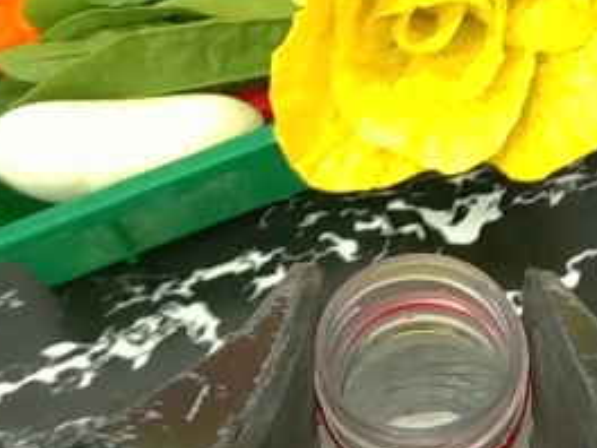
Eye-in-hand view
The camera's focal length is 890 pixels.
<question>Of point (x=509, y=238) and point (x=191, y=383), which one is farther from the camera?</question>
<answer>point (x=509, y=238)</answer>
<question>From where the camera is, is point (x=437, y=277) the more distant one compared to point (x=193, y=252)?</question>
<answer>no</answer>
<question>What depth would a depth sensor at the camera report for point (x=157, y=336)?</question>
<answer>about 44.3 cm</answer>
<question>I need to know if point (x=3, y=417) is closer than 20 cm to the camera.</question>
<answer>no</answer>
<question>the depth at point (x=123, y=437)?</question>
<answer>about 8.5 cm</answer>
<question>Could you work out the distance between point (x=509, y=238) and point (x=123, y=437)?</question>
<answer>about 36.0 cm</answer>
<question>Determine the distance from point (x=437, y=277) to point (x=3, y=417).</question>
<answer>about 35.5 cm</answer>
